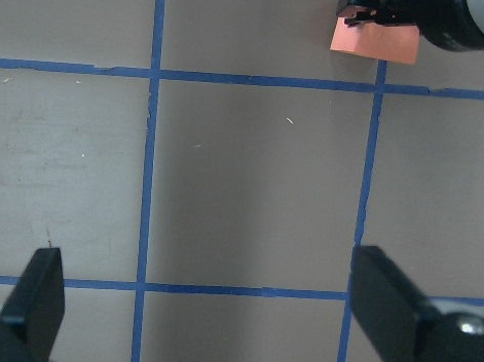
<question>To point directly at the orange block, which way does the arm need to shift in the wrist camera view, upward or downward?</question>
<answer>Up.</answer>
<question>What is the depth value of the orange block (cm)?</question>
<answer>44.3 centimetres.</answer>
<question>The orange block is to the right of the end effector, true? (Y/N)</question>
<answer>Y.</answer>
